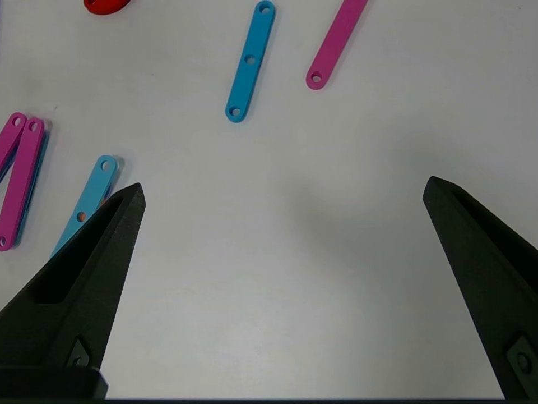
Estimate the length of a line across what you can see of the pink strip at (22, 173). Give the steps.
Real size: about 12.8 cm
Opposite edges: (2, 250), (37, 118)
Size in the image = sqrt((37 - 2)^2 + (250 - 118)^2) = 137 px
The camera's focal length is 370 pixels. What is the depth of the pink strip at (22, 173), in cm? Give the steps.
Distance = focal length * real size / size in the image = 370 * 12.8 / 137 = 34.6 cm
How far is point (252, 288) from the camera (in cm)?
29.6
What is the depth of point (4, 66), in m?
0.380
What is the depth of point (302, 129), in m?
0.313
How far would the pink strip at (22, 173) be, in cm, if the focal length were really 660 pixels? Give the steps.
Distance = focal length * real size / size in the image = 660 * 12.8 / 137 = 61.7 cm
